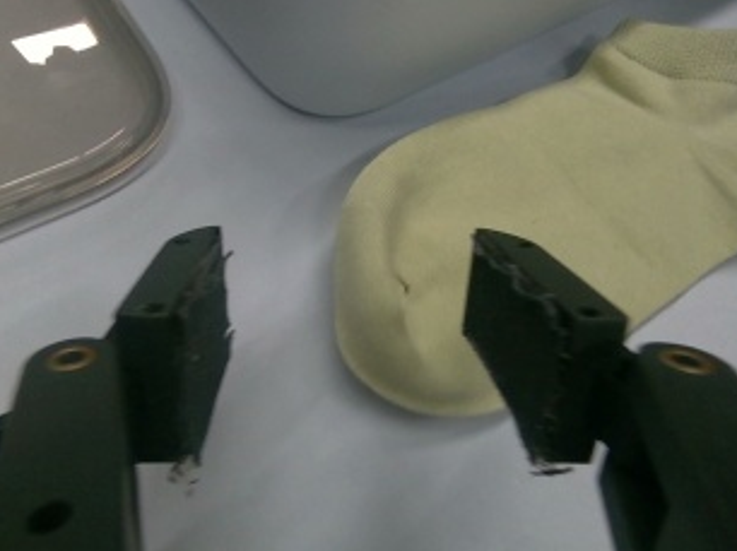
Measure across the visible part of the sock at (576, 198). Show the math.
Actual size ≈ 8.0 cm
Endpoints: (522, 97), (642, 320)
Apparent size = √((642 - 522)² + (320 - 97)²) = 253 px
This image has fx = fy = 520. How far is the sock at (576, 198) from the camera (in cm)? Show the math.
Depth = focal length · actual size / apparent size = 520 · 8.0 / 253 = 16.4 cm
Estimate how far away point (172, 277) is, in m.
0.085
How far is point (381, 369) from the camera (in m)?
0.119
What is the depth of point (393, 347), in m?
0.117
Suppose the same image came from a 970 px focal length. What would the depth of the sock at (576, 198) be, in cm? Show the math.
Depth = focal length · actual size / apparent size = 970 · 8.0 / 253 = 30.7 cm
